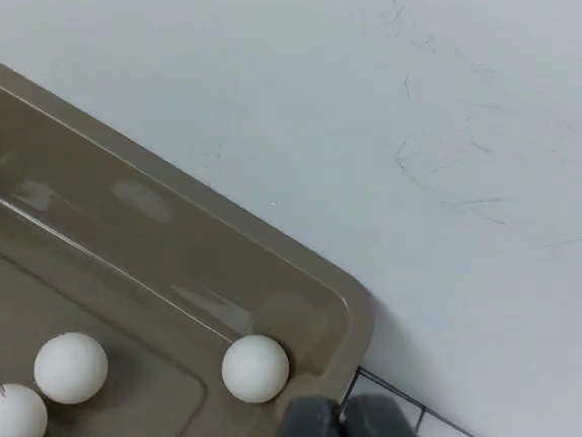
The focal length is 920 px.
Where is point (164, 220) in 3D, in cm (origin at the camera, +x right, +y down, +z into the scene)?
(-7.3, 0.1, 53.2)

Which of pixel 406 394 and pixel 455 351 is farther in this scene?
pixel 406 394

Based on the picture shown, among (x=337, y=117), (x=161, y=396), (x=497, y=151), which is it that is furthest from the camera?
(x=161, y=396)

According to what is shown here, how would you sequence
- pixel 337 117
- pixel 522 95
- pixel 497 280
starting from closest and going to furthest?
pixel 522 95, pixel 337 117, pixel 497 280

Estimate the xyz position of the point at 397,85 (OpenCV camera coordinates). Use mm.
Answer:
(44, -56, 385)

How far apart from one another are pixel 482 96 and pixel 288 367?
0.788 ft

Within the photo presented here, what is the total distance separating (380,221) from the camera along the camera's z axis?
18.18 inches

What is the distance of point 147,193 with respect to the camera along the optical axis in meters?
0.52

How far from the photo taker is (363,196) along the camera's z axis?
0.45 m

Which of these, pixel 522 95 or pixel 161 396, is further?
pixel 161 396

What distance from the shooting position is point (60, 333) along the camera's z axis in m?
0.56

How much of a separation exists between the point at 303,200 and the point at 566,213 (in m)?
0.14

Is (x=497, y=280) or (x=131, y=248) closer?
(x=497, y=280)

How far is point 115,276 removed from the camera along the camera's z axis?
58.0cm

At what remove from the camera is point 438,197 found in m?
0.43

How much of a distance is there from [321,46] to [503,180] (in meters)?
0.10

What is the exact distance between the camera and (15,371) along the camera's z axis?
0.54 m

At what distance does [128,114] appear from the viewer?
1.658ft

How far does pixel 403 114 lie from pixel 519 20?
0.08 meters

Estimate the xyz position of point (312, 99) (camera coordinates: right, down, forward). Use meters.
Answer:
(0.010, -0.054, 0.419)

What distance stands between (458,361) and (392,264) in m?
0.08

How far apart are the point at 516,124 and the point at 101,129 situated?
246 mm

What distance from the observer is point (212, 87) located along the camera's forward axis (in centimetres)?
45.0
